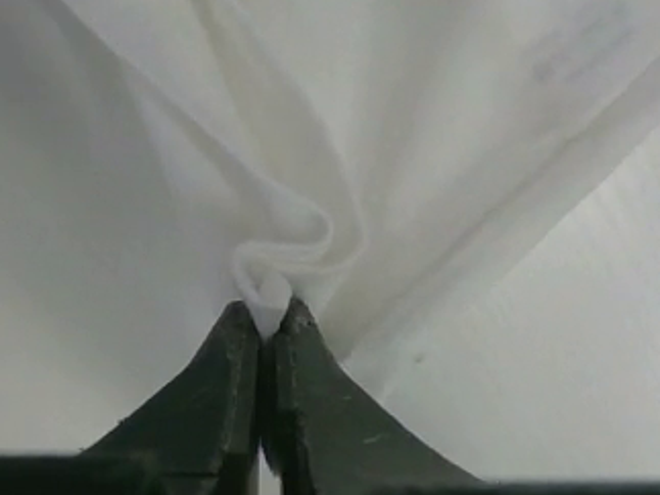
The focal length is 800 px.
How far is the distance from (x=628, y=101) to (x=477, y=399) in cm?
9.1

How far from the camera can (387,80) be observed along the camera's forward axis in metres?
0.194

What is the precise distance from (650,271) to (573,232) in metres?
0.024

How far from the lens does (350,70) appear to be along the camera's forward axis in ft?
0.633

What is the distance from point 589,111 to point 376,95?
5.1 centimetres

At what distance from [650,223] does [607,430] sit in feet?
0.210

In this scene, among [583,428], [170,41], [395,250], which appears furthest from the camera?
[583,428]

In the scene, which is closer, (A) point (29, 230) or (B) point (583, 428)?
(A) point (29, 230)

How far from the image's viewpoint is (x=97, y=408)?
239 mm

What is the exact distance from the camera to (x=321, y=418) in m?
0.091

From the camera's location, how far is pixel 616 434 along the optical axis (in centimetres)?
23.5

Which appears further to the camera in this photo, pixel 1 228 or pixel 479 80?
pixel 1 228

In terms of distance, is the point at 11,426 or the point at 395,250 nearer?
the point at 395,250

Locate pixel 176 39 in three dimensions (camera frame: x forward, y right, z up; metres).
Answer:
(0.185, -0.036, 0.049)

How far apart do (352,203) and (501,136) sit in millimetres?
40

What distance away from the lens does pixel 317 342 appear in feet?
0.396

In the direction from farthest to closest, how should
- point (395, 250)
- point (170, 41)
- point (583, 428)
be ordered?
1. point (583, 428)
2. point (395, 250)
3. point (170, 41)

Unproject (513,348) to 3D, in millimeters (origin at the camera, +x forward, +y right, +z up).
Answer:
(224, 50, -27)

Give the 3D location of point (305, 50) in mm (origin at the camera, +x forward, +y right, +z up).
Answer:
(191, -6, 48)

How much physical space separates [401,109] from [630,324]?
8.6cm

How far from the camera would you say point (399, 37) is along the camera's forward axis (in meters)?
0.189

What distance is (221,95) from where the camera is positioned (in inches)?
7.52

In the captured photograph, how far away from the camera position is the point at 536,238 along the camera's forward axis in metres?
0.209
